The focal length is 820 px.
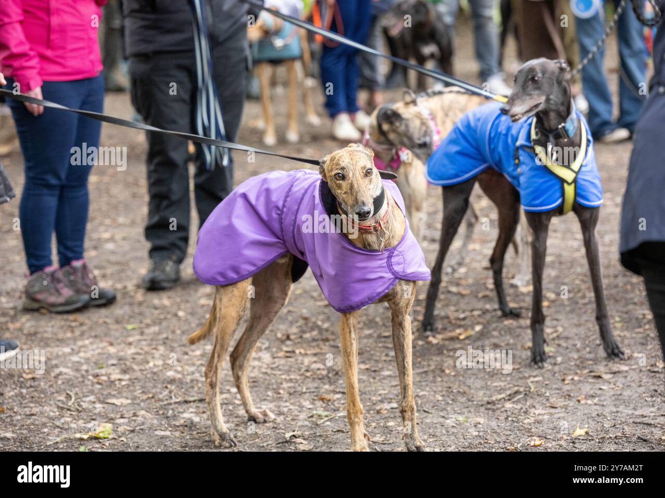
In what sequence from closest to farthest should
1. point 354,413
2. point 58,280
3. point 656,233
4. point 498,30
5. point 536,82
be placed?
point 656,233, point 354,413, point 536,82, point 58,280, point 498,30

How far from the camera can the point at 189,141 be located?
280 inches

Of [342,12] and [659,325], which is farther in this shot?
[342,12]

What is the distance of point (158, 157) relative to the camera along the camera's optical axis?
5731 mm

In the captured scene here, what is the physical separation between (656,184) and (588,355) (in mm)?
2514

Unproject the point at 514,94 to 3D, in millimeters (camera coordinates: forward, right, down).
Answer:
(4108, 912, -775)

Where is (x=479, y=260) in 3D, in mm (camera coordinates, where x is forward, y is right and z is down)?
(6202, 1112, 85)

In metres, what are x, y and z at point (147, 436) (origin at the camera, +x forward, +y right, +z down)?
(3.87, -0.87, 0.89)

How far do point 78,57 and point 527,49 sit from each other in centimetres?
518

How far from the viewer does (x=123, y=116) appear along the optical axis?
11.1m

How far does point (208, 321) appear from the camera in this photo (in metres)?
3.92

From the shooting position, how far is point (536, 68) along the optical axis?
4073 millimetres

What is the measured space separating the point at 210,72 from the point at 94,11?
0.80 metres

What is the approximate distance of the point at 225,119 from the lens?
5.70m

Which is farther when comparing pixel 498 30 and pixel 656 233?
pixel 498 30

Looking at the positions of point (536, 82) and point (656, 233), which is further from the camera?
point (536, 82)

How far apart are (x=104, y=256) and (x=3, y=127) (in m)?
3.76

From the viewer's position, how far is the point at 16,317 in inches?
212

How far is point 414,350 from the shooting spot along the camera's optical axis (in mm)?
4779

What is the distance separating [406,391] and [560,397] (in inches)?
39.6

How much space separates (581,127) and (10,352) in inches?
131

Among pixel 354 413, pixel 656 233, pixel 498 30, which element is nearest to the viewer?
pixel 656 233
